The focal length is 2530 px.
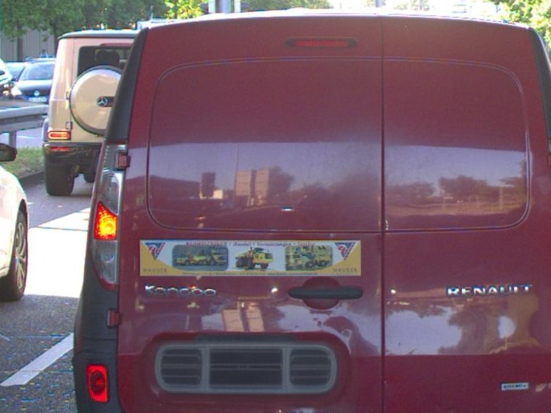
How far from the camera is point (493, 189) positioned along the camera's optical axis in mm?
7854

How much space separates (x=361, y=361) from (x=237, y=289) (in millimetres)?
442

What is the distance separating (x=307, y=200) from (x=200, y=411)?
73 cm

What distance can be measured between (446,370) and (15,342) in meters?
7.12

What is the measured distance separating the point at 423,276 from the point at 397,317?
0.15m

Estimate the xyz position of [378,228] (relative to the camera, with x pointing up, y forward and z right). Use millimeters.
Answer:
(-70, 7863, 318)

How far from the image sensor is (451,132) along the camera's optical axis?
25.7 ft

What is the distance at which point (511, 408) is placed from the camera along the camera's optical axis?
25.8 feet

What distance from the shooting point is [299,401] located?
25.8 feet

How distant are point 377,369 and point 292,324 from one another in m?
0.30

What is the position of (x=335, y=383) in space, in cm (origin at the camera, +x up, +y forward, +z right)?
(-54, 784, 19)

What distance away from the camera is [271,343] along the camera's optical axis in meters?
7.90

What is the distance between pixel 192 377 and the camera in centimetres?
788

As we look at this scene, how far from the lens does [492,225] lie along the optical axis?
310 inches

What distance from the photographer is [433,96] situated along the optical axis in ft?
25.8

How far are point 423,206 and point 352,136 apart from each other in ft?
1.02

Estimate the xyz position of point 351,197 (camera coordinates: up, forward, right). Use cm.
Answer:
(3, 786, 24)

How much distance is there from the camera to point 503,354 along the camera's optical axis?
785 cm
